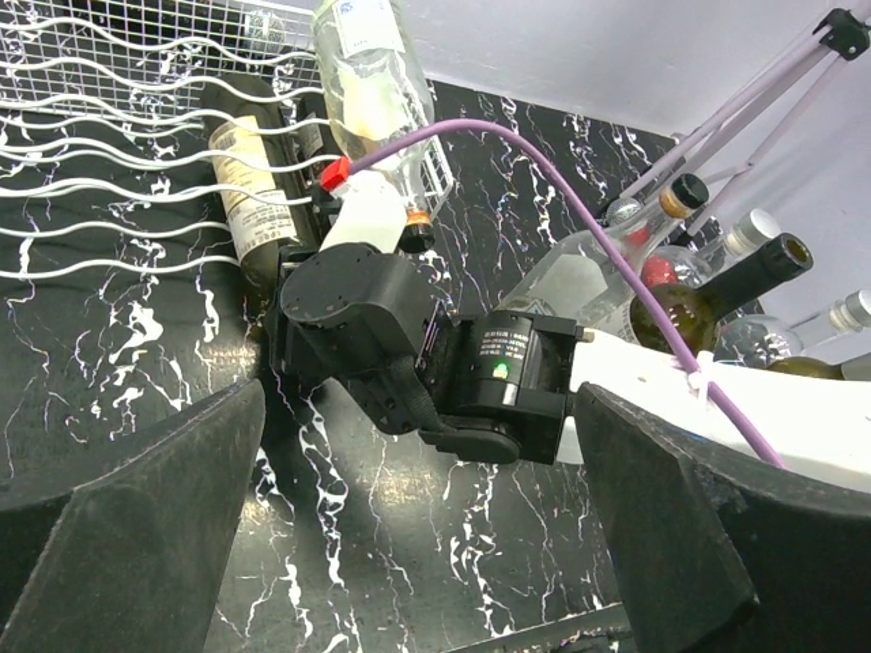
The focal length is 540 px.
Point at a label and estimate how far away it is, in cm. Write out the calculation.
Position in the image: (368, 26)
Endpoints: (338, 29), (396, 24)
Size in the image = sqrt((396 - 338)**2 + (29 - 24)**2) = 58 px
Real size ~ 4.9 cm
Depth = focal length * real size / size in the image = 540 * 4.9 / 58 = 45.6 cm
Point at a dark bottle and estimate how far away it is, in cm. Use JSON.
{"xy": [264, 227], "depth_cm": 45.3}
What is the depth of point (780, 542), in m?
0.066
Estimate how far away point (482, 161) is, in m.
0.731
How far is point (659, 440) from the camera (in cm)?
10.0
